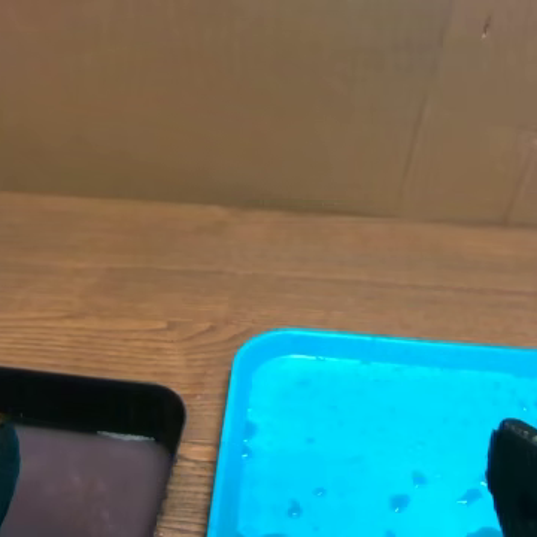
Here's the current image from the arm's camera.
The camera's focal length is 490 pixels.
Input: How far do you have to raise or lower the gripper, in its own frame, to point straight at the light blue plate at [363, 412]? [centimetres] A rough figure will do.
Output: Down 16 cm
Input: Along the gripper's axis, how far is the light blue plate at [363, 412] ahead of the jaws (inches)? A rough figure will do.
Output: About 7 in
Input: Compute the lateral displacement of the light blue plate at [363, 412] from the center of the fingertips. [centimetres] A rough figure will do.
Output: Right 7 cm
